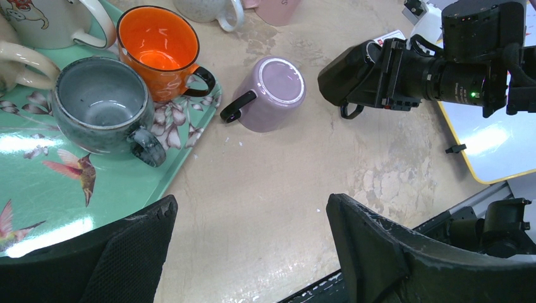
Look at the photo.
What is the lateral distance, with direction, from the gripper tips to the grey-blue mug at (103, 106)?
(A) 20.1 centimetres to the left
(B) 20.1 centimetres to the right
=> A
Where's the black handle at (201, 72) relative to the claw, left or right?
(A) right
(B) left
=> B
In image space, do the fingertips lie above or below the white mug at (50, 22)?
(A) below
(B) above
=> A
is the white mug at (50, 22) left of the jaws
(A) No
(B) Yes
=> B
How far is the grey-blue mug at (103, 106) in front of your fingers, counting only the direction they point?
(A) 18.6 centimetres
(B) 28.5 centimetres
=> A
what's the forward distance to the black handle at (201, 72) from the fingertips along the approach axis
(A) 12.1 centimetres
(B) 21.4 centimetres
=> B
